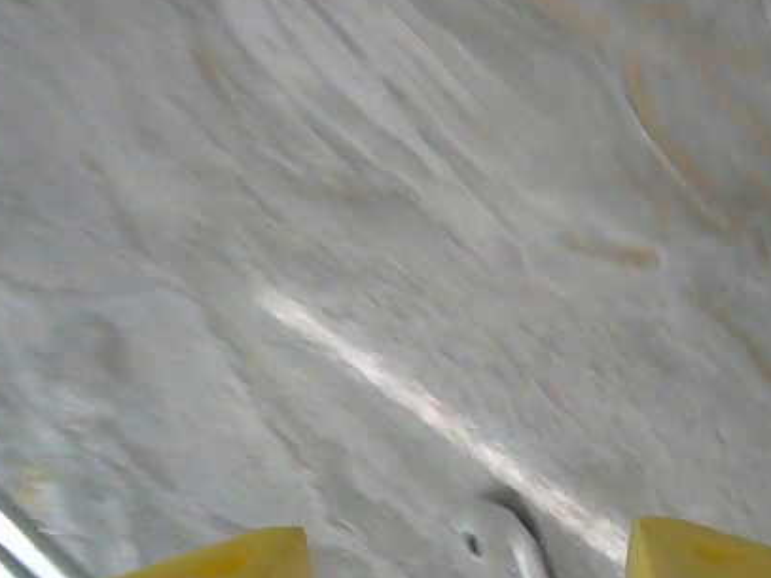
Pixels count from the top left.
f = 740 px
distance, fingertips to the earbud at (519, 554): 11.9 cm
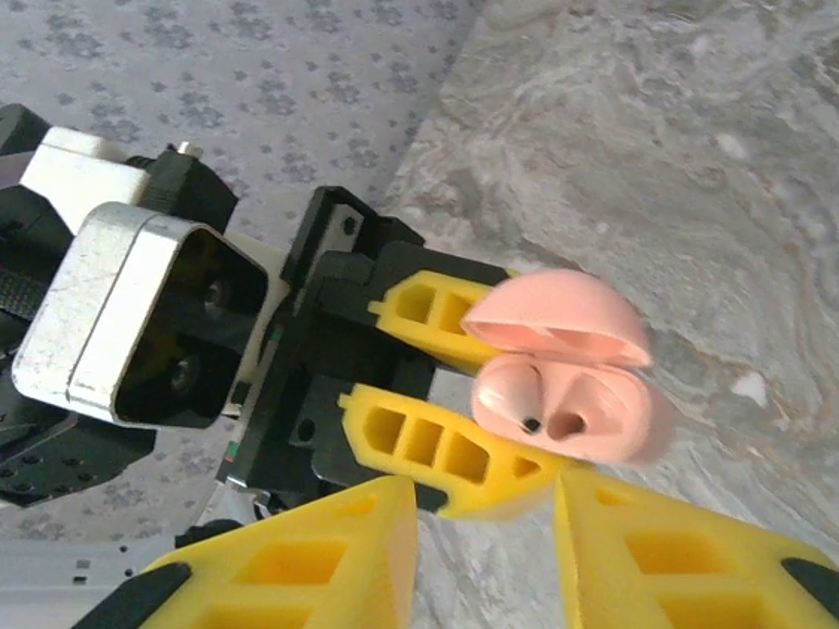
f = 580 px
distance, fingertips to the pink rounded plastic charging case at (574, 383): 4.7 cm
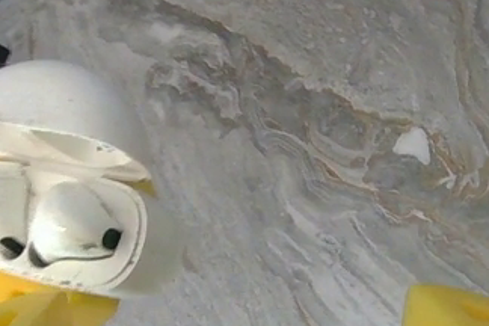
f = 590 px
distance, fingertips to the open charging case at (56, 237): 3.4 cm
